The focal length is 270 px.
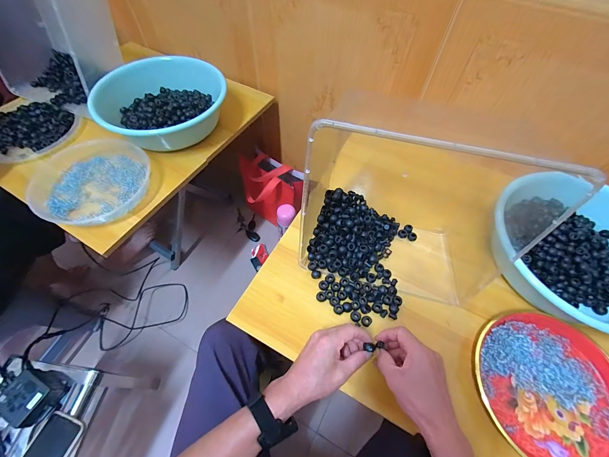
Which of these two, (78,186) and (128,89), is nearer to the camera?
(78,186)

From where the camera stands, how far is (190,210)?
108.8cm

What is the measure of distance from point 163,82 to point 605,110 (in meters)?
0.899

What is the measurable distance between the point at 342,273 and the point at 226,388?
30.9cm

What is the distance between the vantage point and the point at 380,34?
0.527 meters

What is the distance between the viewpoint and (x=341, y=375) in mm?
381

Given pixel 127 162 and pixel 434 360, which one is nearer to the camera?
pixel 434 360

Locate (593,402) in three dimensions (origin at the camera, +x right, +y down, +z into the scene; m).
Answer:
(0.424, 0.254, 0.399)

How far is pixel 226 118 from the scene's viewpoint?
0.697 meters

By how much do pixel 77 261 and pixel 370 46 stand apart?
1140 mm

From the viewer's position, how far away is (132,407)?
2.492ft

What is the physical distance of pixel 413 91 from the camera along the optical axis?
1.922ft

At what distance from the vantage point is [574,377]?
1.350 ft

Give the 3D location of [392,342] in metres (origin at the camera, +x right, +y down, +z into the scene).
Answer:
(0.132, 0.172, 0.412)

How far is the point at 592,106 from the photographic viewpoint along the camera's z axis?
1.504 feet

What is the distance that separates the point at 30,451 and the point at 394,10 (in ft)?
3.307

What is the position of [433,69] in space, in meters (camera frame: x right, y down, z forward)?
(0.253, -0.310, 0.536)

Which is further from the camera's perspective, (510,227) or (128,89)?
(128,89)

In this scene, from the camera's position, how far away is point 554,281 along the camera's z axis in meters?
0.487

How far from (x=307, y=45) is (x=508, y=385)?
74.7cm

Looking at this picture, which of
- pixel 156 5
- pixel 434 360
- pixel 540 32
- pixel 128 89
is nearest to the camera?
pixel 434 360

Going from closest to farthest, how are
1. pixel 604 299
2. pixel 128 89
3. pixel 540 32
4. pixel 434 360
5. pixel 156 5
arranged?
pixel 434 360 < pixel 540 32 < pixel 604 299 < pixel 128 89 < pixel 156 5

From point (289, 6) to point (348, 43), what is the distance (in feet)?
0.466
